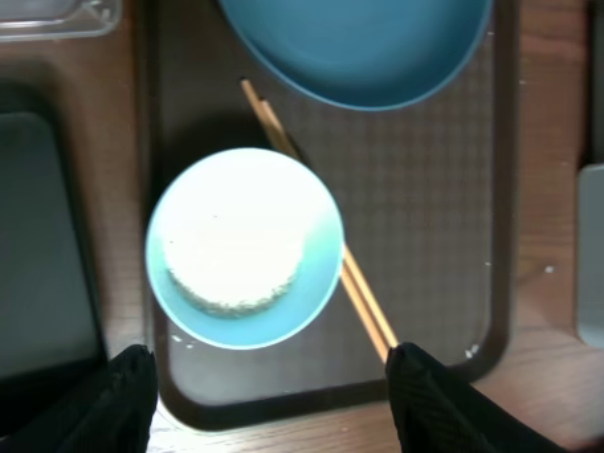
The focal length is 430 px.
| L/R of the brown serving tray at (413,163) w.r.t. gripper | Right |
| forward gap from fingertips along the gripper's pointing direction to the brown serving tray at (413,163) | 253 millimetres |
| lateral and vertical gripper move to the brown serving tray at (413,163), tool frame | Right by 115 millimetres / down by 41 millimetres |
